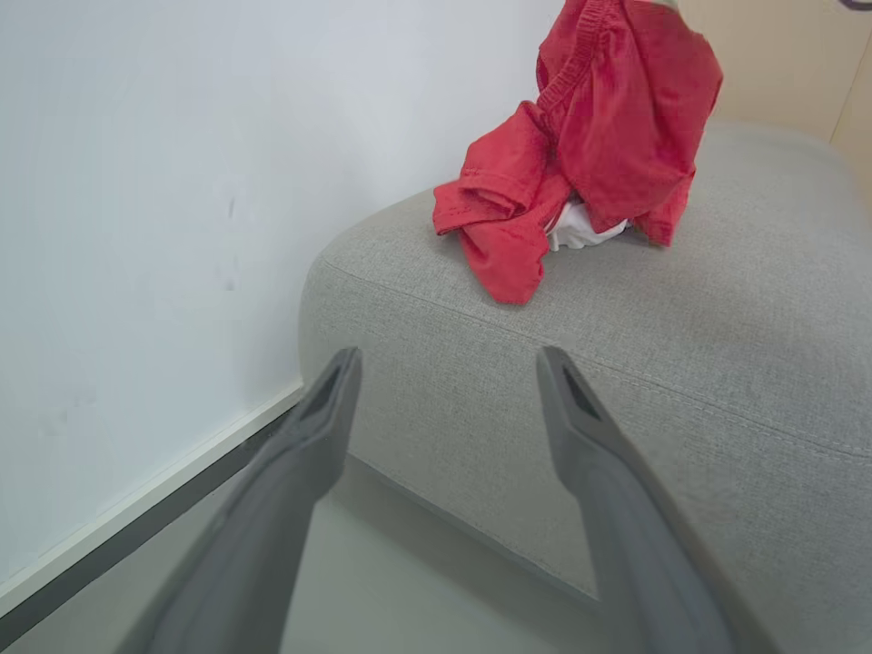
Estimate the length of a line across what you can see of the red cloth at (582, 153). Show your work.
Real size ~ 16.4 cm
Endpoints: (519, 109), (677, 219)
Apparent size = sqrt((677 - 519)**2 + (219 - 109)**2) = 193 px
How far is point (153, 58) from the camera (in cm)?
37.3
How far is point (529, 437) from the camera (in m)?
0.338
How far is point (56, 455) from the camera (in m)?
0.408
